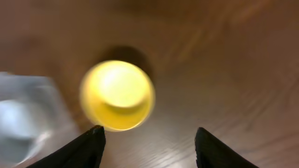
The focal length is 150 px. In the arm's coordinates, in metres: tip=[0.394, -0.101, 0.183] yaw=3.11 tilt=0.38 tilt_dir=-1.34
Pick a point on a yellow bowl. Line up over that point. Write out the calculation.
Yellow bowl: pixel (118, 95)
Going straight down, the gripper lands at: (159, 95)
Gap right in the picture: about -0.077 m
Gap up in the picture: about 0.001 m
Picture right, in the arm's axes = (cos(yaw), sin(yaw)) = (cos(3.11), sin(3.11)) = (-1.000, 0.032)
Picture up, in the arm's axes = (-sin(yaw), cos(yaw)) = (-0.032, -1.000)
Move = gap right * picture right + gap up * picture up = -0.077 * (-1.000, 0.032) + 0.001 * (-0.032, -1.000) = (0.077, -0.003) m
Goal = tip + move = (0.394, -0.101) + (0.077, -0.003) = (0.471, -0.104) m
Length of the move = sqrt(0.077^2 + (-0.003)^2) = 0.077 m
Lined up before moving (within 0.02 m)? 0.077 >= 0.02, so no
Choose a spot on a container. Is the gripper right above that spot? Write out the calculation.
Container: pixel (21, 118)
Going straight down, the gripper lands at: (159, 95)
Gap right in the picture: about -0.283 m
Gap up in the picture: about -0.053 m
Picture right, in the arm's axes = (cos(yaw), sin(yaw)) = (cos(3.11), sin(3.11)) = (-1.000, 0.032)
Picture up, in the arm's axes = (-sin(yaw), cos(yaw)) = (-0.032, -1.000)
Move = gap right * picture right + gap up * picture up = -0.283 * (-1.000, 0.032) + (-0.053) * (-0.032, -1.000) = (0.285, 0.044) m
Goal = tip + move = (0.394, -0.101) + (0.285, 0.044) = (0.679, -0.057) m
Length of the move = sqrt(0.285^2 + 0.044^2) = 0.288 m
Lined up (within 0.02 m)? 0.288 >= 0.02, so no
